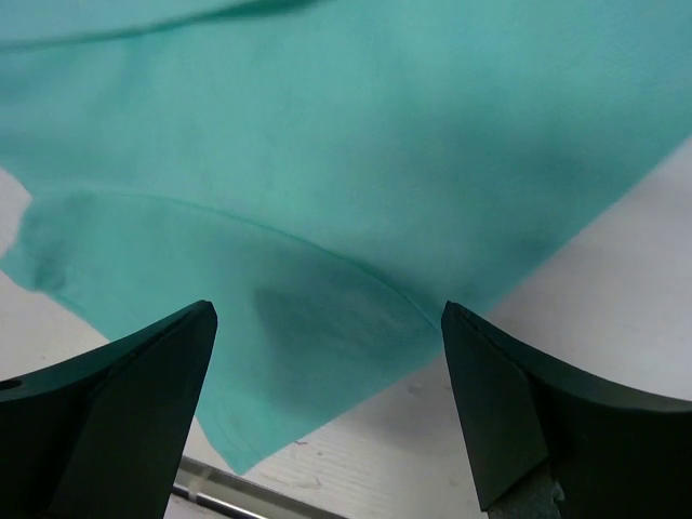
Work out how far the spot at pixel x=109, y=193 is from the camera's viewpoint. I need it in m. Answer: 0.184 meters from the camera.
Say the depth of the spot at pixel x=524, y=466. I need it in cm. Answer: I'd estimate 8.3 centimeters.
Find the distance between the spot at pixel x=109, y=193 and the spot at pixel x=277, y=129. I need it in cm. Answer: 8.6 centimeters
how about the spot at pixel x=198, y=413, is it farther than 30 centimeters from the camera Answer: Nope
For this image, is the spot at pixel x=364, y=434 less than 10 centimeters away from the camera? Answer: Nope
